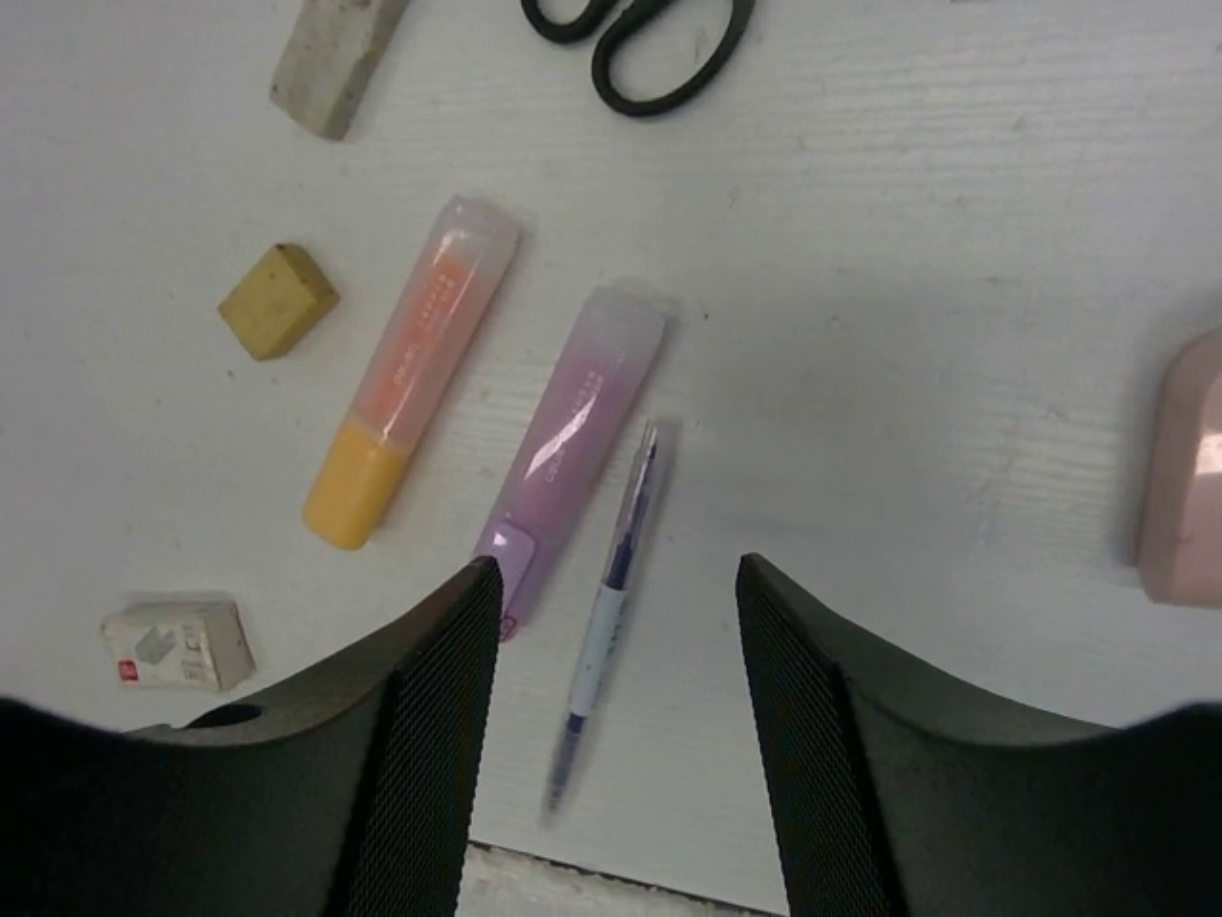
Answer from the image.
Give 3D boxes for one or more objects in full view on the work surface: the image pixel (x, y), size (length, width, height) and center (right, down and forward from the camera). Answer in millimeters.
pink plastic object: [470, 247], [113, 24, 18], [-61, -23, 229] mm

